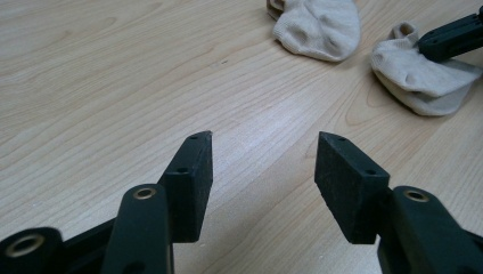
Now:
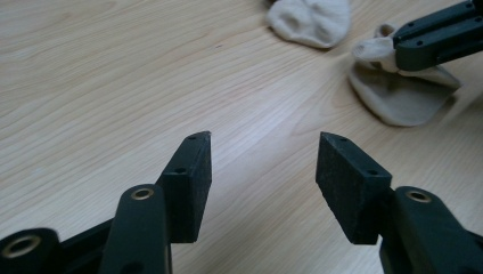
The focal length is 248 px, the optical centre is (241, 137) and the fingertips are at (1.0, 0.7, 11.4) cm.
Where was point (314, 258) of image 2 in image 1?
out of view
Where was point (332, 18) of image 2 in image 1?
[341, 30]
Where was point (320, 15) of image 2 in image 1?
[329, 27]
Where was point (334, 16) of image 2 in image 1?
[343, 28]
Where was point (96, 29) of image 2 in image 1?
[97, 46]
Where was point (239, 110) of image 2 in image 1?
[249, 131]
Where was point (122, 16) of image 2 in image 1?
[124, 32]
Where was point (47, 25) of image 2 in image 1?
[47, 44]
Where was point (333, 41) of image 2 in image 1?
[343, 54]
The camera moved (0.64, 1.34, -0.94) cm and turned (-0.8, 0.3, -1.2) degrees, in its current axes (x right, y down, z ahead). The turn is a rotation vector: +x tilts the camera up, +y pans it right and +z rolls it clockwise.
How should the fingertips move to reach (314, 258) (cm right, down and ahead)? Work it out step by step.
Same point in image 1: out of view, so can't triangulate
Estimated depth ≈ 13.1 cm
Right of the camera = (x − centre x) × depth ÷ focal length = (314 − 241) × 13.1 ÷ 248 = 3.9 cm
Down from the camera = (y − centre y) × depth ÷ focal length = (258 − 137) × 13.1 ÷ 248 = 6.4 cm
From the fingertips = (right, down, depth) − fingertips = (3.9, 6.4, 13.1) − (1.0, 0.7, 11.4) = (2.9, 5.7, 1.7) cm
Would the fingertips close on that exact spot? no
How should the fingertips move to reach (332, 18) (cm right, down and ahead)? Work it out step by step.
Same point in image 1: (341, 30)
Lens distortion: small, but the parallax is too slight for a reliable depth
Estimated depth ≈ 22.7 cm
Right of the camera = (x − centre x) × depth ÷ focal length = (332 − 241) × 22.7 ÷ 248 = 8.3 cm
Down from the camera = (y − centre y) × depth ÷ focal length = (18 − 137) × 22.7 ÷ 248 = -10.9 cm
From the fingertips = (right, down, depth) − fingertips = (8.3, -10.9, 22.7) − (1.0, 0.7, 11.4) = (7.3, -11.6, 11.3) cm
Would the fingertips close on that exact spot? no
